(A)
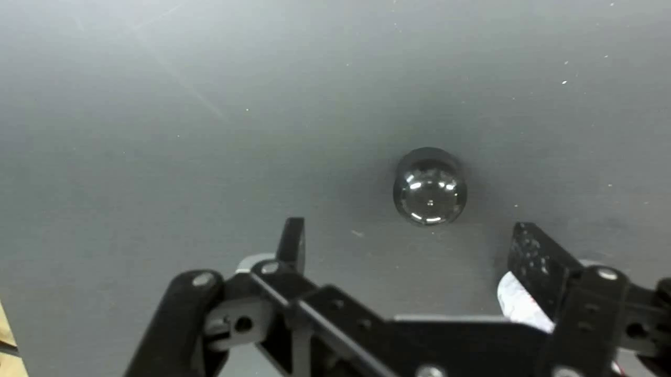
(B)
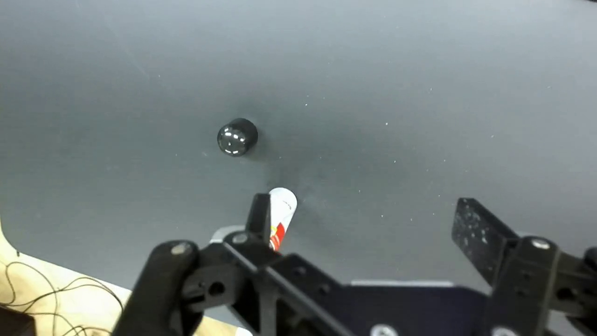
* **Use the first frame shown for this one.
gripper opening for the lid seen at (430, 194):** 5.1 centimeters
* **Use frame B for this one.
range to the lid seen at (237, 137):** 50.4 centimeters
